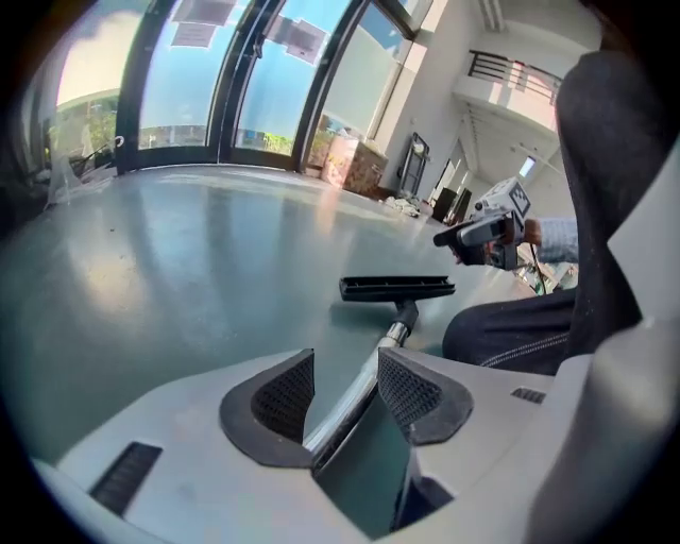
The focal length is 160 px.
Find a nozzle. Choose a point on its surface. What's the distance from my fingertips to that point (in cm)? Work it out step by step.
Where the fingertips would meet: at (355, 344), depth ~ 11.0 cm
Nozzle: at (395, 287), depth ~ 29.0 cm
Ahead = object depth - fingertip depth = 29.0 - 11.0 = 18.0 cm
Right of the fingertips ~ 8.9 cm
Down from the fingertips ~ -2.2 cm
Straight-line distance = sqrt(ahead**2 + right**2 + down**2) = sqrt(18.0**2 + 8.9**2 + (-2.2)**2) = 20.2 cm
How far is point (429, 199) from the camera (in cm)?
359.1
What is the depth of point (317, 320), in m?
0.26
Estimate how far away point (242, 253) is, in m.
0.32
